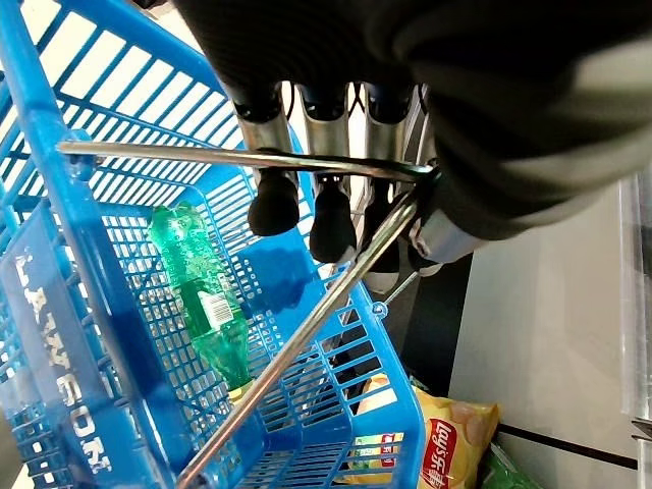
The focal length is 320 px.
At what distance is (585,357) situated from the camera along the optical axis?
448 millimetres

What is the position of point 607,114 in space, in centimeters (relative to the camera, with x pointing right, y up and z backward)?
(3.9, 2.1, -4.5)

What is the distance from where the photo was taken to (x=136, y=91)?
24.0 centimetres

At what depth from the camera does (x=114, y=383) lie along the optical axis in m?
0.159

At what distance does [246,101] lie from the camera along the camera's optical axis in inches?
3.72

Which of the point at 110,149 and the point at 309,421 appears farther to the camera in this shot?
the point at 309,421

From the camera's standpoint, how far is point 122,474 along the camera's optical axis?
0.532 feet

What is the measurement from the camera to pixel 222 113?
0.322m

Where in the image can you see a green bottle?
(205, 307)

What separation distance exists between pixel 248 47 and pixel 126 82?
224 mm

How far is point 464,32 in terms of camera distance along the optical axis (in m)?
0.044

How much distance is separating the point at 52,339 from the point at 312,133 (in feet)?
0.606

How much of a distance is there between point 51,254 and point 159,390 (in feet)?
0.315

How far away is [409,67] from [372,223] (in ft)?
0.229

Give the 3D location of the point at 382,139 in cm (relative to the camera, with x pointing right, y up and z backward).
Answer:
(1.8, 4.5, -11.5)

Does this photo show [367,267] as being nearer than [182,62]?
Yes

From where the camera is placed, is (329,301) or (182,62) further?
(182,62)

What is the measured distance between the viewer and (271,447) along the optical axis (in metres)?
0.407
